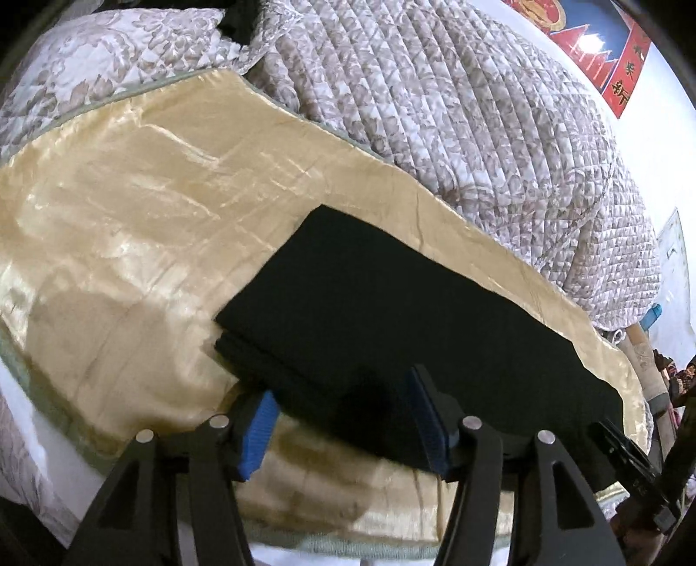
The point at (x=336, y=346) is at a depth of 5.3in.
The estimated depth of the point at (x=358, y=160) from the camera is 14.3in.
The distance from the camera to the point at (x=573, y=279) exceeds that to the point at (x=463, y=146) by 4.1in.
From the viewpoint of this photo, the point at (x=343, y=286) is 6.5in away.
Between the point at (x=226, y=389) and the point at (x=365, y=103), the one lying at greater depth is the point at (x=365, y=103).
